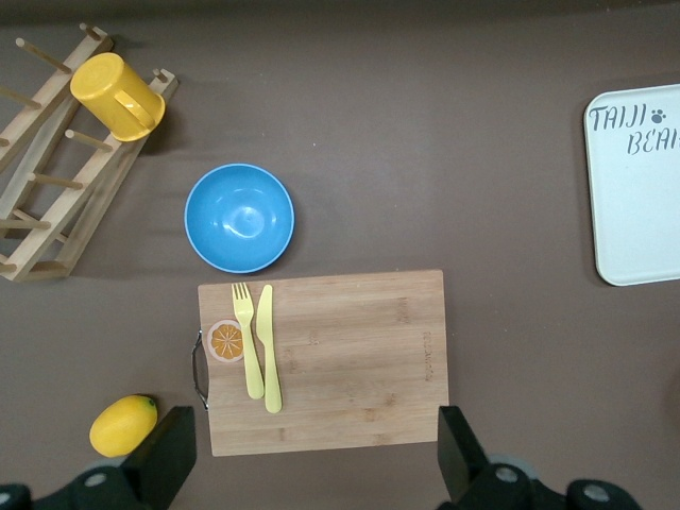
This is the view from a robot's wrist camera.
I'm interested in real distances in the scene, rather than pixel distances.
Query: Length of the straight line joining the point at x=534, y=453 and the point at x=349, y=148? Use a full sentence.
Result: As the crow flies, the point at x=534, y=453 to the point at x=349, y=148 is 0.507 m.
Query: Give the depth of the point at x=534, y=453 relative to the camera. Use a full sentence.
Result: Along the camera's viewing axis, the point at x=534, y=453 is 0.587 m out.
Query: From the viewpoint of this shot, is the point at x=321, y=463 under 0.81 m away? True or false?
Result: True
